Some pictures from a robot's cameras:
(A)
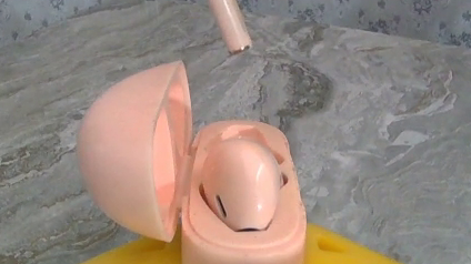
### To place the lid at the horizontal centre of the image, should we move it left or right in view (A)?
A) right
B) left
A

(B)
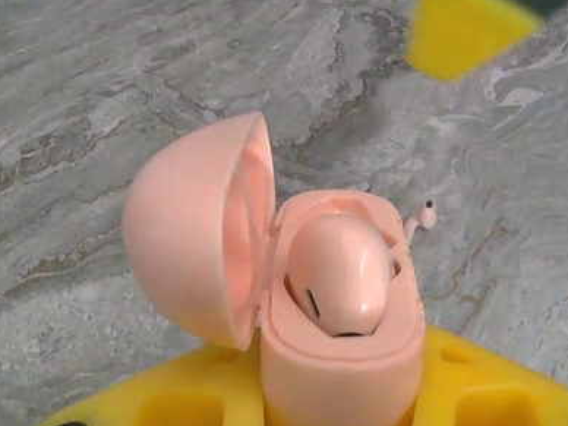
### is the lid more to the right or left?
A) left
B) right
A

